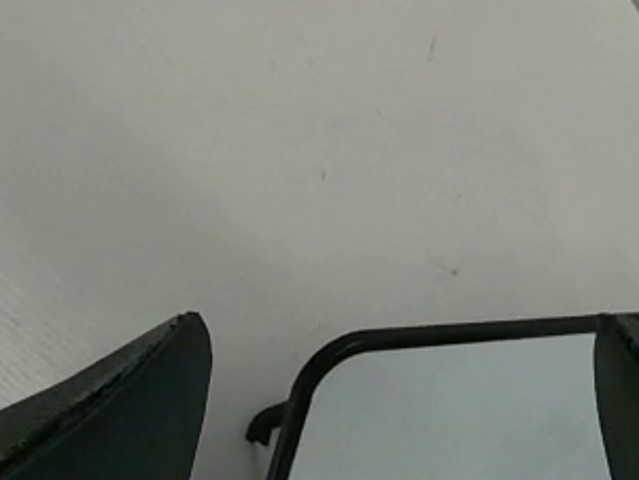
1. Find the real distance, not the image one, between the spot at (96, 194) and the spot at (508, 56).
It comes to 28 cm.
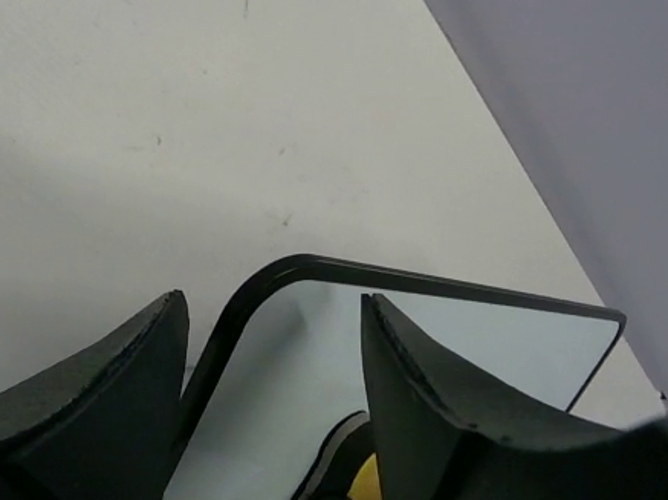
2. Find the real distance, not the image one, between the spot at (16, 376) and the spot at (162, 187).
It comes to 11 cm.
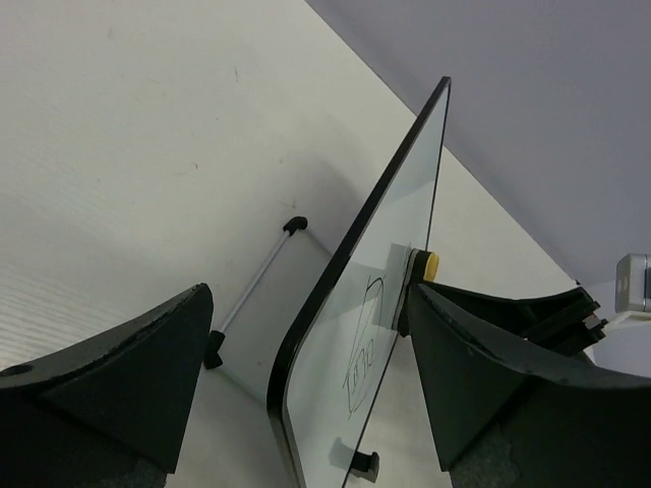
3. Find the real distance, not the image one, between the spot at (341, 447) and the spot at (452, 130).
It comes to 56 cm.
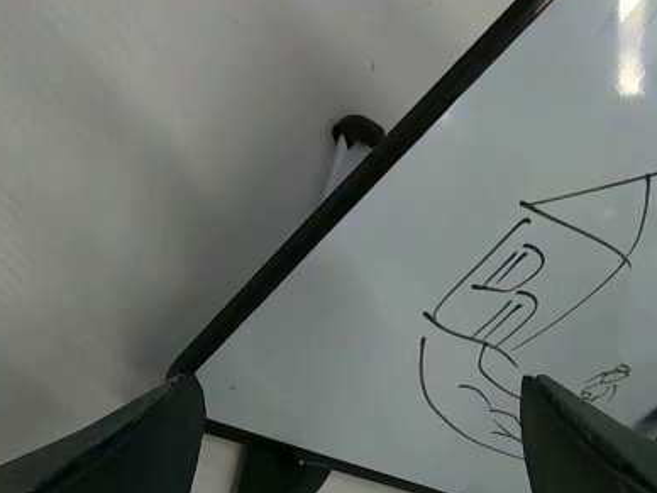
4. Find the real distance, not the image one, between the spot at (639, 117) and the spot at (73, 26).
It comes to 17 cm.
